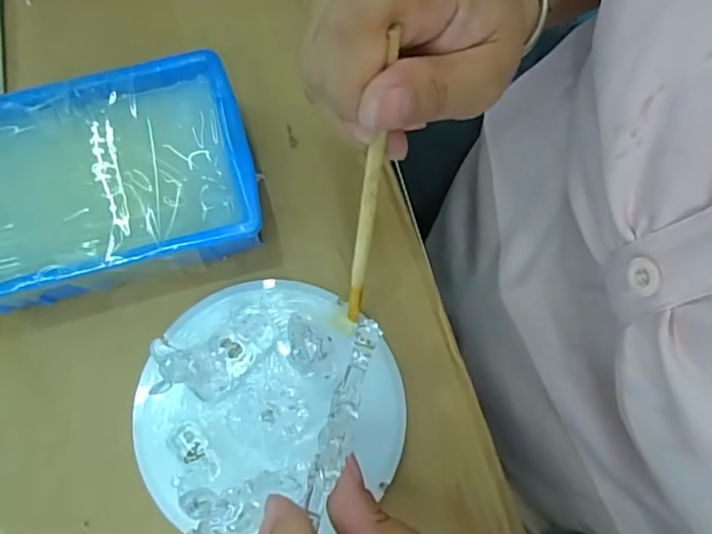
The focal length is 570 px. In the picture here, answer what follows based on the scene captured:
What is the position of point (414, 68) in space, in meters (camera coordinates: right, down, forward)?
(0.018, -0.060, 0.173)

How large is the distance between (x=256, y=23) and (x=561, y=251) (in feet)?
0.731

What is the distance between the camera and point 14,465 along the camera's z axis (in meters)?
0.278

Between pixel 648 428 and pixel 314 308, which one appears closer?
pixel 648 428

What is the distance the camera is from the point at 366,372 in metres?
0.279

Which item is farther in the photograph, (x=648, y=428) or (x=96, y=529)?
(x=96, y=529)

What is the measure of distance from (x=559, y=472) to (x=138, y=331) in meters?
0.269

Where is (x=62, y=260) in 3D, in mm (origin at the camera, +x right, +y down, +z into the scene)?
(-129, -3, 248)

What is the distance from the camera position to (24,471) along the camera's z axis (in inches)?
10.96

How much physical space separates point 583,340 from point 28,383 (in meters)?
0.293

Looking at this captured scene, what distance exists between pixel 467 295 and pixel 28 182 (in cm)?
26.3

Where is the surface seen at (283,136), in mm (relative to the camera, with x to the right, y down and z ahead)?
(-41, -74, 323)

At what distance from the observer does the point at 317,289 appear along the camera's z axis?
298 mm

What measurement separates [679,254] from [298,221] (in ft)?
0.601

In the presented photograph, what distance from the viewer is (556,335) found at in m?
0.329

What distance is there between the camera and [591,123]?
0.231 m

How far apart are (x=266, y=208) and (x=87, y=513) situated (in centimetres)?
17.6

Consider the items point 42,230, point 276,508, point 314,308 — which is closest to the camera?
point 276,508

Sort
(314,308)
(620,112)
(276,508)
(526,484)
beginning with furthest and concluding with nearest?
(526,484) > (314,308) > (620,112) > (276,508)

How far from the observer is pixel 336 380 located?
275 millimetres

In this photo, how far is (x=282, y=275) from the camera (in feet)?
0.994

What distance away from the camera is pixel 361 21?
0.520 ft

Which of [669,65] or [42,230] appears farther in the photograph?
[42,230]
